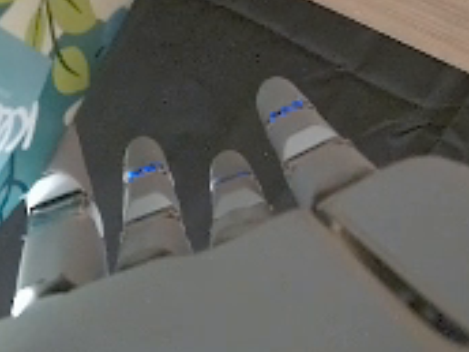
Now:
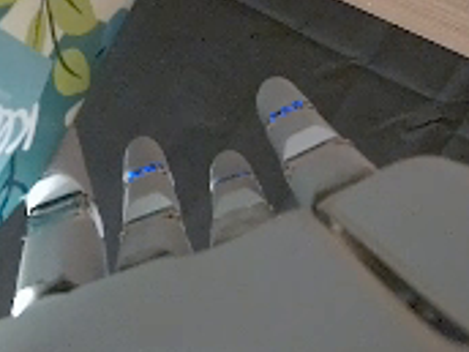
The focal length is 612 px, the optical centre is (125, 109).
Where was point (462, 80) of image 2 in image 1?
[446, 88]
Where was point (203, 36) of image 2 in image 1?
[196, 43]
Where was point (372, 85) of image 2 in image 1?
[360, 92]
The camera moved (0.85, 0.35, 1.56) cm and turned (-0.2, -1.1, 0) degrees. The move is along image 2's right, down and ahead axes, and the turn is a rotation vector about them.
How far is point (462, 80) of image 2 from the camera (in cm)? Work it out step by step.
Match in image 1: (446, 88)
Lens distortion: small
With the camera's turn undone = (446, 88) rotated by (0.2, 1.1, 0) degrees = (461, 86)
Disparity in y = 86 - 80 = 6 px, too small to triangulate
Estimated depth ≈ 58.8 cm
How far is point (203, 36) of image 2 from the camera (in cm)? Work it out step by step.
Match in image 1: (196, 43)
Lens distortion: small, but non-square pixels can throw off triangulation
Estimated depth ≈ 75.6 cm
